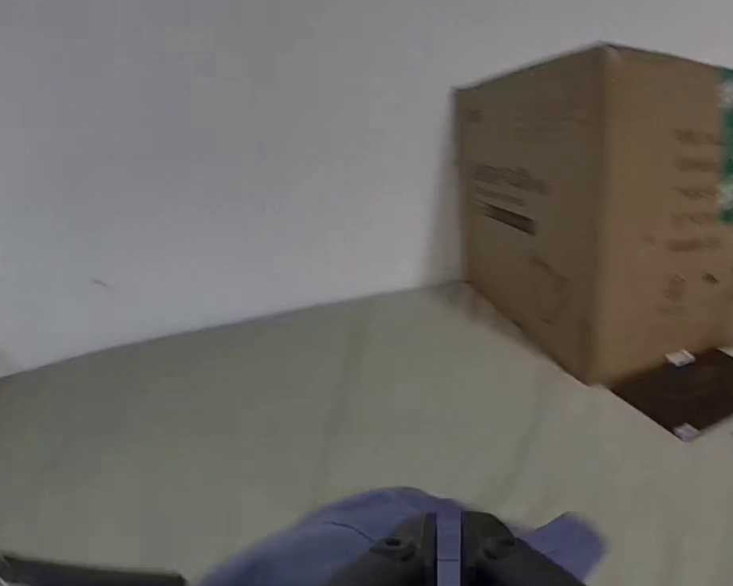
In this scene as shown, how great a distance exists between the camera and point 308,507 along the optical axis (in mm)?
477

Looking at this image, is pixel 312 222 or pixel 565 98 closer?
pixel 565 98

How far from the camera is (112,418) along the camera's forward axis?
0.74 metres

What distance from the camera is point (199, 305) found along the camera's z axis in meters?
1.09

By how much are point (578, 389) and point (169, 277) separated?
93.6 centimetres

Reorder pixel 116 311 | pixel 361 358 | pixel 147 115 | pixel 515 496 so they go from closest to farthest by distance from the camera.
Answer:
pixel 515 496
pixel 361 358
pixel 147 115
pixel 116 311

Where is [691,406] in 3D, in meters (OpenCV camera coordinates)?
(0.453, 0.155, 0.511)

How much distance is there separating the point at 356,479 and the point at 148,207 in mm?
827

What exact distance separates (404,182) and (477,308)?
0.36 metres

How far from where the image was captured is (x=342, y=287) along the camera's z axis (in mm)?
1138

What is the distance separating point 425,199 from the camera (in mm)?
1107

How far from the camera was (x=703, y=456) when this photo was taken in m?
0.42

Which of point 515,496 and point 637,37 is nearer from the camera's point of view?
point 515,496

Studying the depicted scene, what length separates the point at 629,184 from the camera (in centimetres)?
52.1

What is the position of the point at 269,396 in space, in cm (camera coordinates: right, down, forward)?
(-16.4, 16.9, 73.8)

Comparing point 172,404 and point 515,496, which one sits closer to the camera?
point 515,496

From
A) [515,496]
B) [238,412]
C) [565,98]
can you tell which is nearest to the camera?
[515,496]

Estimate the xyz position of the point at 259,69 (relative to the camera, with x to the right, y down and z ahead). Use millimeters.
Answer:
(-258, -509, 958)

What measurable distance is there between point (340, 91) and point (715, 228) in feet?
2.72

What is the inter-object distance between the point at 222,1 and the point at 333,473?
3.298ft

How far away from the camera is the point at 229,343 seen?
0.99 m

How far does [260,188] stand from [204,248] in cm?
19.4

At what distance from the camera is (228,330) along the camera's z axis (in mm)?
1070
